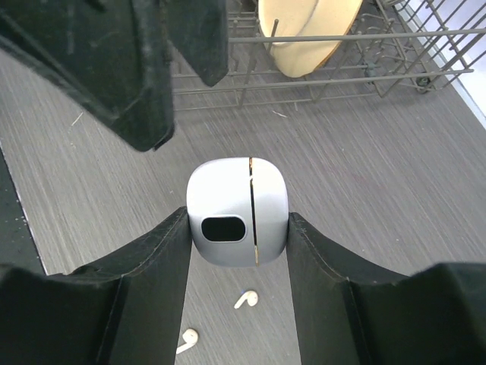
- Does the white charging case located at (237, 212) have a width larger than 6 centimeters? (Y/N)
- N.
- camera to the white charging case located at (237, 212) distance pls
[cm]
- Roughly 12.3 centimeters.
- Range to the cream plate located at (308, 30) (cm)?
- Around 32.2 centimeters.
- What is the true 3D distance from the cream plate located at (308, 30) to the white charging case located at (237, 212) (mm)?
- Roughly 277 millimeters.
